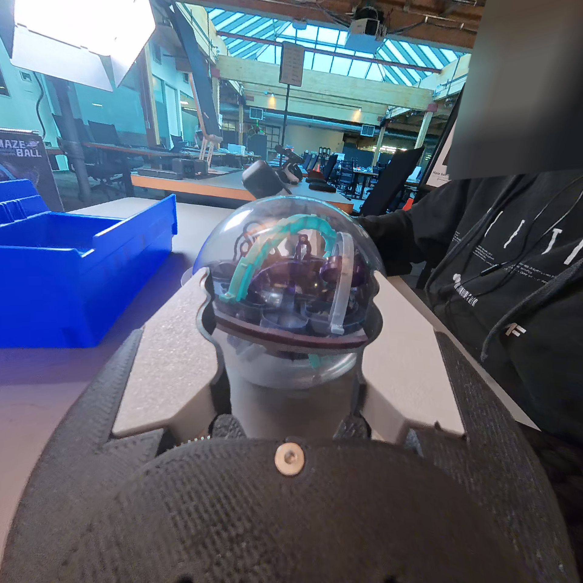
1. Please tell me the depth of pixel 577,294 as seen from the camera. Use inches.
8.2 inches
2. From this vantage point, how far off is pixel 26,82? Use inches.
164.2 inches
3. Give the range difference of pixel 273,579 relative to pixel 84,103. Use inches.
-182.8 inches
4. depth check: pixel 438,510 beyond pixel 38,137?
no
